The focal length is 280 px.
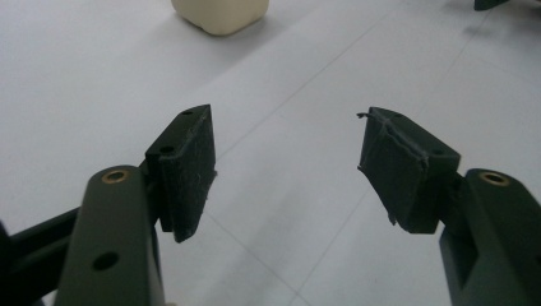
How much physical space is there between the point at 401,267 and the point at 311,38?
223 millimetres

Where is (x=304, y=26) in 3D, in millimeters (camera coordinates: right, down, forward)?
(36, -136, 296)

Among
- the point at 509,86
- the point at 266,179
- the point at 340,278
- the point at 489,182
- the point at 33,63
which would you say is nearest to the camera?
the point at 489,182

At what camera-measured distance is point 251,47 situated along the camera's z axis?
0.267m

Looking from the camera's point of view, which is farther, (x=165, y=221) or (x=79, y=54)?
(x=79, y=54)

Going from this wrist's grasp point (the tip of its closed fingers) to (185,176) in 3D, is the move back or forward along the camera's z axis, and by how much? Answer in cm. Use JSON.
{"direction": "back", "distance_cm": 2.5}

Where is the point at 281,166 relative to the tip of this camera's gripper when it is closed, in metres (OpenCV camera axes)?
(0.003, 0.014, 0.086)

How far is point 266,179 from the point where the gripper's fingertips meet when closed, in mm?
83

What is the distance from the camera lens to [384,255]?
0.165 metres

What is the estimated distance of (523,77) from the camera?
0.279m

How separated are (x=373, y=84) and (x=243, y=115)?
4.86 inches

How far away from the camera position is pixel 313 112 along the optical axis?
22.6 centimetres

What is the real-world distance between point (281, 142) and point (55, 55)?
0.696 feet

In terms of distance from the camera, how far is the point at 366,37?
0.964ft

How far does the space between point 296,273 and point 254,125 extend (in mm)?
109

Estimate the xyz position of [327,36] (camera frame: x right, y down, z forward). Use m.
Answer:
(0.059, -0.122, 0.288)

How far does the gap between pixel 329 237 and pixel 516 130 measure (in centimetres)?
19.9

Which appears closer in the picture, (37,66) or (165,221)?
(165,221)

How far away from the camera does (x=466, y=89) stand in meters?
0.259

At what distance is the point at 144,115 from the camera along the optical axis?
21.0cm

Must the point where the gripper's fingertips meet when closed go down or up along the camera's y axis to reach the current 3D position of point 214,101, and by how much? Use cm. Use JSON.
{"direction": "up", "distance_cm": 3.7}

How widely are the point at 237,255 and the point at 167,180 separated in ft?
0.306

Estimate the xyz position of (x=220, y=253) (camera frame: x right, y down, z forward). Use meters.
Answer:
(-0.029, 0.057, 0.158)

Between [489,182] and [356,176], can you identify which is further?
[356,176]

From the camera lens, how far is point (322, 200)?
181mm

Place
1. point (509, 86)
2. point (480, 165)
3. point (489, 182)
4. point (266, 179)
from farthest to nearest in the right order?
point (509, 86) > point (480, 165) > point (266, 179) > point (489, 182)

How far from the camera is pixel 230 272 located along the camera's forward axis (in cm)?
15.2
